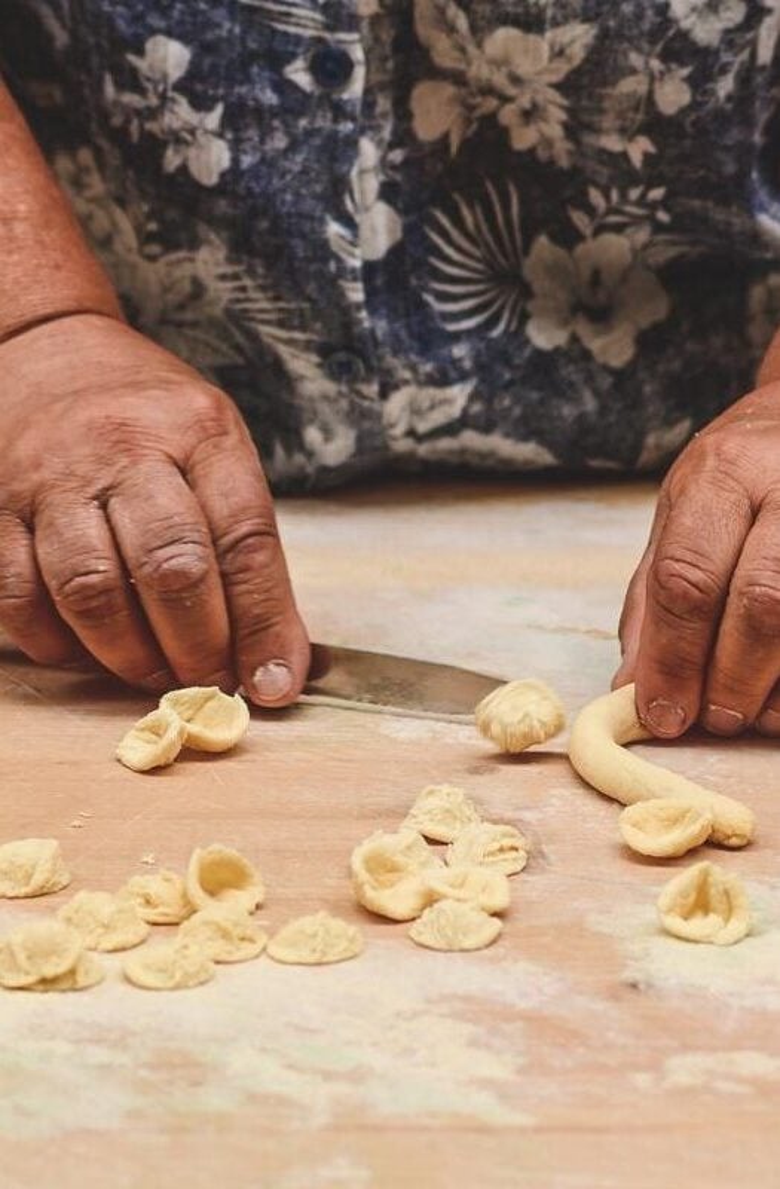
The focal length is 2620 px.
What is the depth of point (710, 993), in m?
0.804
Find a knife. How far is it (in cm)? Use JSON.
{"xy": [397, 685], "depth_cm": 102.0}
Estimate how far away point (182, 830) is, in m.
0.905
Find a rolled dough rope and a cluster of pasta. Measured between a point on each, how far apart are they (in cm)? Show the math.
Rolled dough rope: pixel (641, 773), depth ~ 92.4 cm
Cluster of pasta: pixel (437, 879), depth ~ 85.9 cm
Offset across the image ~ 7.9 cm
Depth offset = 92.4 - 85.9 = 6.5 cm
Total distance = sqrt(offset across the image**2 + depth offset**2) = sqrt(7.9**2 + 6.5**2) = 10.2 cm
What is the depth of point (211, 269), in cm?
126.5
